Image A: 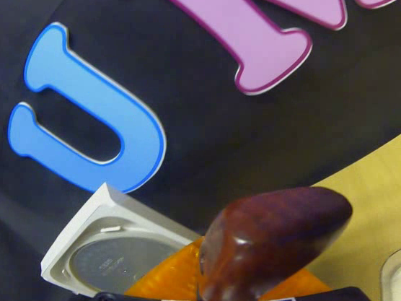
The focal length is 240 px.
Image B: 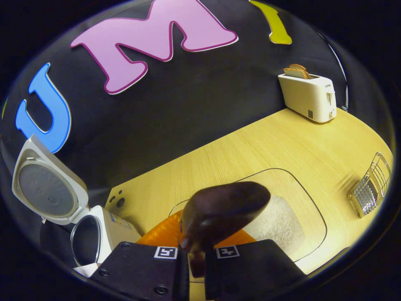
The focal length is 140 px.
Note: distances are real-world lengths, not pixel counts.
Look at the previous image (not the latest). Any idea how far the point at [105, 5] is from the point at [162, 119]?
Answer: 7.7 inches
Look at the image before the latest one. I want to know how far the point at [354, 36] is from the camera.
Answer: 8.8 inches
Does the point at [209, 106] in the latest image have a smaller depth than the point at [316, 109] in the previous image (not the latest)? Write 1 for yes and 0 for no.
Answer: 0
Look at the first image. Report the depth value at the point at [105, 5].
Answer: 8.3 inches
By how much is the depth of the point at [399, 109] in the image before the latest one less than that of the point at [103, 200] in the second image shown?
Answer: 6.5 inches
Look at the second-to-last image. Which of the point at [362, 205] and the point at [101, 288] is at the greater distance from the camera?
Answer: the point at [362, 205]
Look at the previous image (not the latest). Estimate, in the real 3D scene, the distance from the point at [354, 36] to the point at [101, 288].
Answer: 21.5 inches
